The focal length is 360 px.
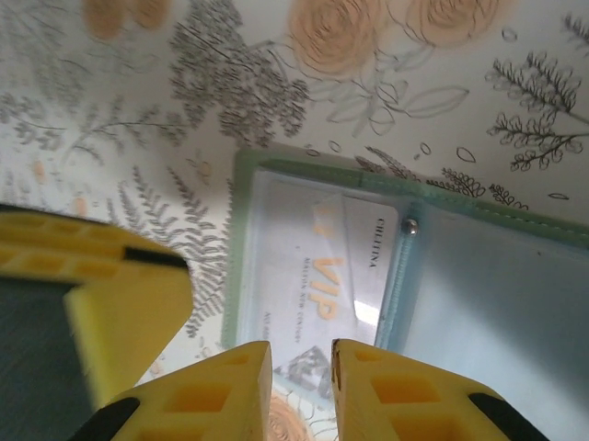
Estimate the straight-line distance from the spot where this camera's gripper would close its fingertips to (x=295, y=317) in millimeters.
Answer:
61

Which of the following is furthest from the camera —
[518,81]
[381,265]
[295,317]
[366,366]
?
[295,317]

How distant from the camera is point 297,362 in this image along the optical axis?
0.157m

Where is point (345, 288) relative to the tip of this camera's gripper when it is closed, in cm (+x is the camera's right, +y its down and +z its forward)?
(1.8, -0.9, 4.6)

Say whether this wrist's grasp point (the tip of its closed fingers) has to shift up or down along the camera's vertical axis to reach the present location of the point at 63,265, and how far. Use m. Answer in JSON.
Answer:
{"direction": "up", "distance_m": 0.024}

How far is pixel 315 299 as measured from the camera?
0.483 ft

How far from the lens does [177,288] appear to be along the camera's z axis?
0.109 metres

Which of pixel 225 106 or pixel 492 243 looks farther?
pixel 225 106

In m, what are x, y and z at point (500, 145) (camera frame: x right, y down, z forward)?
(0.064, -0.024, 0.113)

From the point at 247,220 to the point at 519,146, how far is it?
0.113 meters

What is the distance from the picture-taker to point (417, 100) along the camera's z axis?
12.3cm

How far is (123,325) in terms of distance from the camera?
0.300 feet

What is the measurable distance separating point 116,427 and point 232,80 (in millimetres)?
143

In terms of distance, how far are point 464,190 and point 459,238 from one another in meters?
0.017

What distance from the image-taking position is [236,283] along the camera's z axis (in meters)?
0.183

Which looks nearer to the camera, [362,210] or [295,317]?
[362,210]

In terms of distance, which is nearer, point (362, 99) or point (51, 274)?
point (51, 274)

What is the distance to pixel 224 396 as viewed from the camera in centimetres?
6.9

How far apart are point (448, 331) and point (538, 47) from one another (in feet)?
0.302

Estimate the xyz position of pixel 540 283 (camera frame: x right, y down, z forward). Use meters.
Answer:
(0.072, 0.019, 0.106)

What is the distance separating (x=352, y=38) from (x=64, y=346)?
0.130 m

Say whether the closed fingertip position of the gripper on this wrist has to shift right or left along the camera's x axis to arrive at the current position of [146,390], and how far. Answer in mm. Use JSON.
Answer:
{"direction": "left", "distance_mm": 29}

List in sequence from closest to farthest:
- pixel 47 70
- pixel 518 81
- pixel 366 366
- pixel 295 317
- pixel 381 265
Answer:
1. pixel 366 366
2. pixel 518 81
3. pixel 381 265
4. pixel 295 317
5. pixel 47 70

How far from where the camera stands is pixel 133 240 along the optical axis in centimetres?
12.6

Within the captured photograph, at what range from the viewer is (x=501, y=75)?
109 mm

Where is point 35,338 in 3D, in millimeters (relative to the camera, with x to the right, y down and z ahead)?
(-58, 26, 78)

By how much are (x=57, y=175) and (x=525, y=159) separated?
28.5cm
